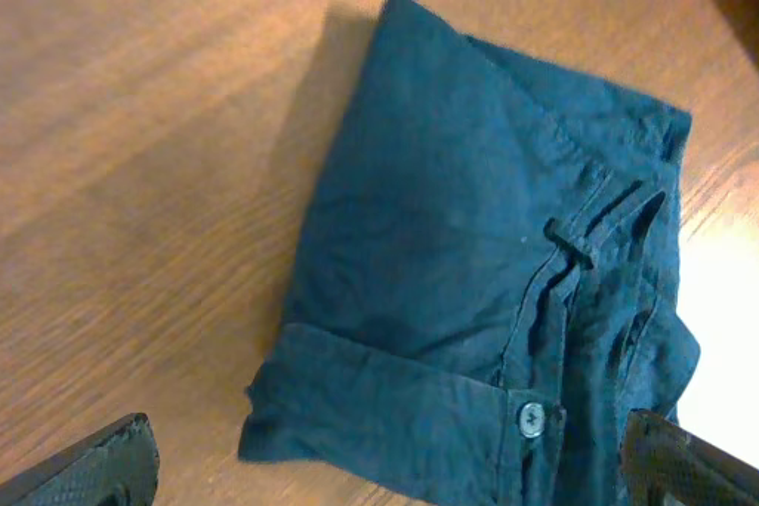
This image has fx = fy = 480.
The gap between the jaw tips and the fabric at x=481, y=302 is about 189 millimeters.
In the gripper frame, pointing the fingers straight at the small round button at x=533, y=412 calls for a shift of 72 millimeters to the right and 102 millimeters down.
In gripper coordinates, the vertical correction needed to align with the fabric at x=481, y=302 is 68 millimeters down.
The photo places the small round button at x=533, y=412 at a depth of 244 millimeters.
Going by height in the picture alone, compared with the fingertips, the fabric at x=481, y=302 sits higher.
